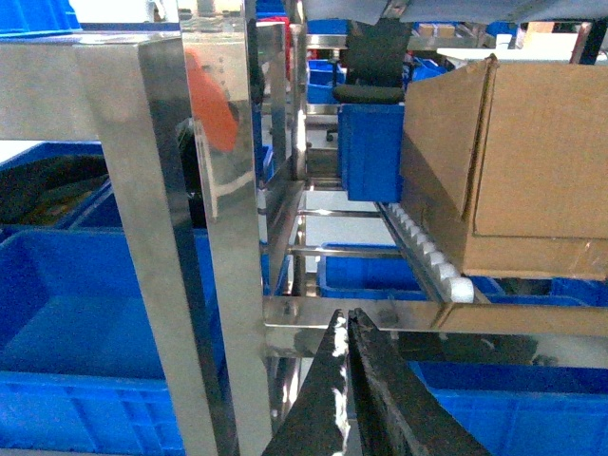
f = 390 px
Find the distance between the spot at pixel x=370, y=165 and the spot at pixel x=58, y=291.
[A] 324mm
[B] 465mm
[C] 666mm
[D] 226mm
[C]
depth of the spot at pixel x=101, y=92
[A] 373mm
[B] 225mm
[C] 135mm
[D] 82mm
[B]
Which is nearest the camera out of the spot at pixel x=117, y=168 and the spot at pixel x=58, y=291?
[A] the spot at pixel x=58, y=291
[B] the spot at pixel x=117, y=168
[B]
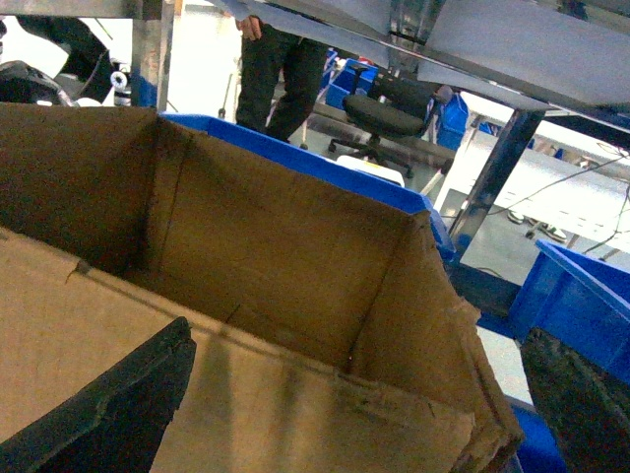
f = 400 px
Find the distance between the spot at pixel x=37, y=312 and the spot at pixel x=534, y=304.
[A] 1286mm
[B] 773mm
[B]
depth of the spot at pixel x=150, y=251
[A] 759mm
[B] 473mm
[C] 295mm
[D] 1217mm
[B]
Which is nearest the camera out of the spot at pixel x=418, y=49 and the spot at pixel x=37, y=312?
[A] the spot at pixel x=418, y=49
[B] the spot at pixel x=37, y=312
[B]
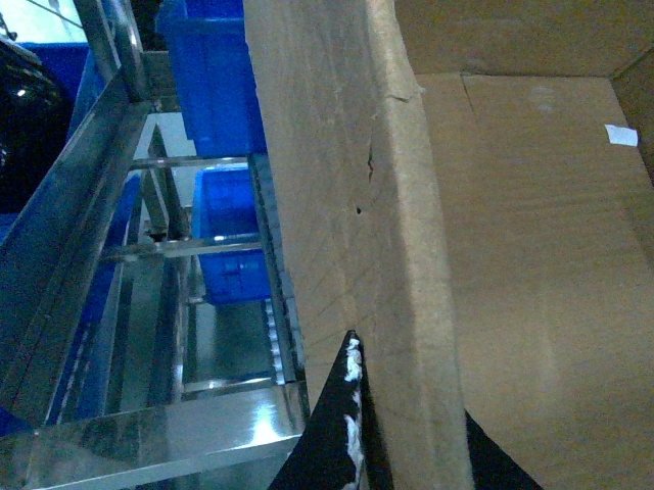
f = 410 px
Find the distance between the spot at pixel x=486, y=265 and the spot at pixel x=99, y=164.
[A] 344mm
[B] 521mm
[B]
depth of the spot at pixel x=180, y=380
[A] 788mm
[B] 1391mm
[A]
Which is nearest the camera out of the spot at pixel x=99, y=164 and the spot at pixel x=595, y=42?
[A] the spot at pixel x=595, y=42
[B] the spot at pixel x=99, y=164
[A]
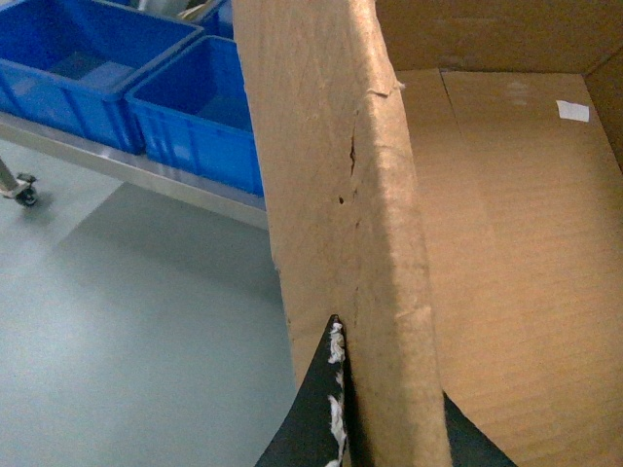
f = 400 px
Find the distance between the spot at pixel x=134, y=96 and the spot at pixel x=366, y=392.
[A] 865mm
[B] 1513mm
[A]
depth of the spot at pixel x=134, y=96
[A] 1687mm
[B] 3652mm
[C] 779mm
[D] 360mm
[C]
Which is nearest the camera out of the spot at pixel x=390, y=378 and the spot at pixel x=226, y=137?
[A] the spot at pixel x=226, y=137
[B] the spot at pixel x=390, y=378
[B]
